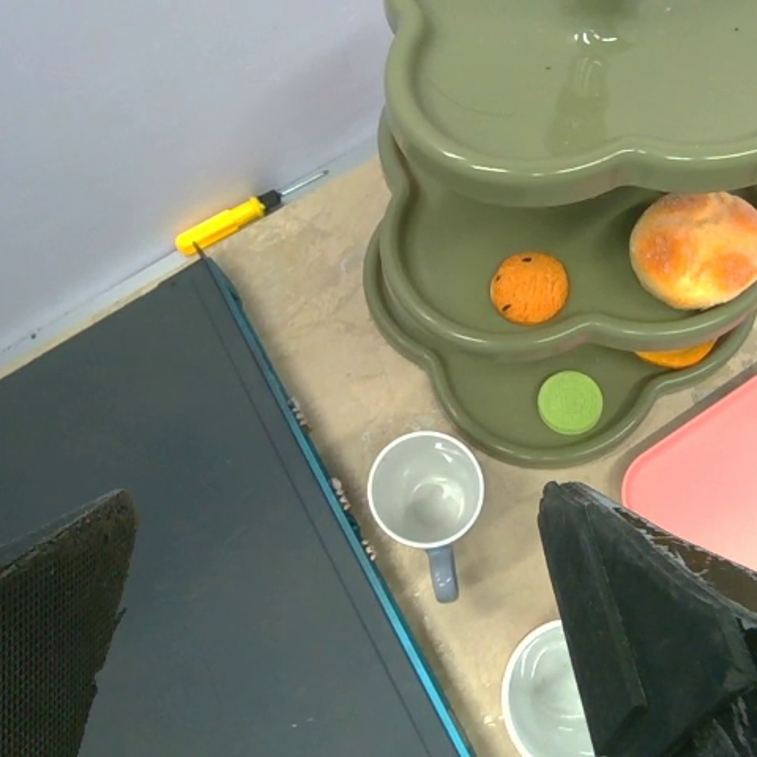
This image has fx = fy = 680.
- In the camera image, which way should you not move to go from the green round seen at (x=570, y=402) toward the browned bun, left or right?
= left
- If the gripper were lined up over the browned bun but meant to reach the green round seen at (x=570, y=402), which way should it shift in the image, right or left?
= left
